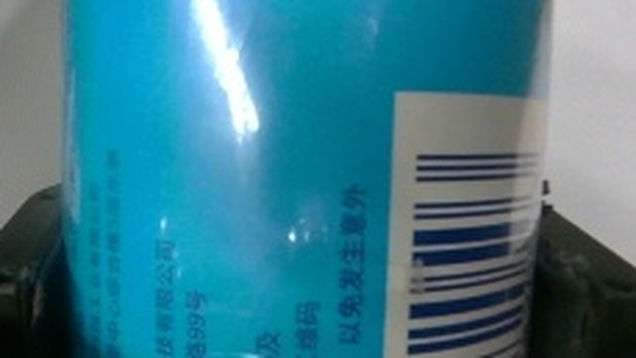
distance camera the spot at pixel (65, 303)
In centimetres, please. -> 7.2
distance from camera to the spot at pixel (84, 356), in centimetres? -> 6.7
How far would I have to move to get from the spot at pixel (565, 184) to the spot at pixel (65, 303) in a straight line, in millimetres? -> 234
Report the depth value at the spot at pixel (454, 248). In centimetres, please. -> 6.5
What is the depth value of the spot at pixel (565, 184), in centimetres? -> 26.6
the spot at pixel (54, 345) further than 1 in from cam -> Yes
